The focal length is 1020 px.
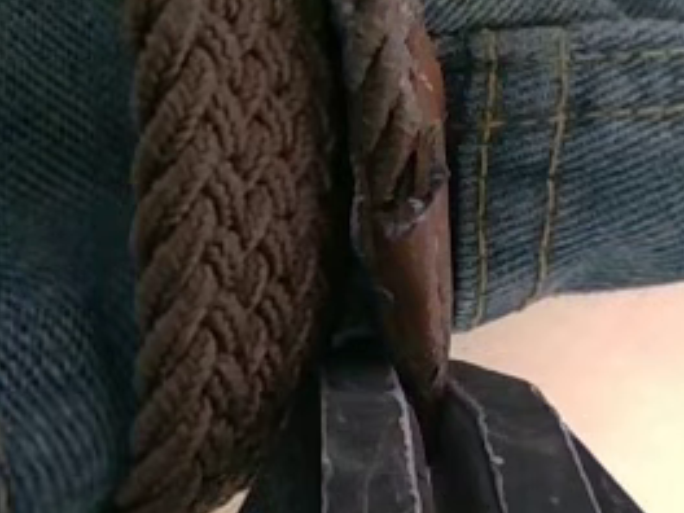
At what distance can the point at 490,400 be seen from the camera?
0.080 meters

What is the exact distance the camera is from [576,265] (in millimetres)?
111

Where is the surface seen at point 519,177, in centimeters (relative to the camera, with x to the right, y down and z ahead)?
(1.8, -0.8, 10.4)

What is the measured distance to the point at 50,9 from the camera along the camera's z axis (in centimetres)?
8.6

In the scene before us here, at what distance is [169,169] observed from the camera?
0.250 ft

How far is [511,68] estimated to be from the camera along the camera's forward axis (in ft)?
0.331

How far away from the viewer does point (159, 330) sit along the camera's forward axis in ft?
0.255

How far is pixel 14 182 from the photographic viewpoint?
83 mm

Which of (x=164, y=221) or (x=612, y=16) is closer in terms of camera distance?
(x=164, y=221)

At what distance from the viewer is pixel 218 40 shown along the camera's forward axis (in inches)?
2.98

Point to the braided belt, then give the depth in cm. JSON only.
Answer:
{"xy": [205, 86], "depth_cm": 7.6}

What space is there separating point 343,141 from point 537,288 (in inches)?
1.44

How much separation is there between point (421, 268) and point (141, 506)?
0.029 m

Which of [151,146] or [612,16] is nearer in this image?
[151,146]

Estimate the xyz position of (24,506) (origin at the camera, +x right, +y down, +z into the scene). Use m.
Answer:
(-0.023, 0.018, 0.073)
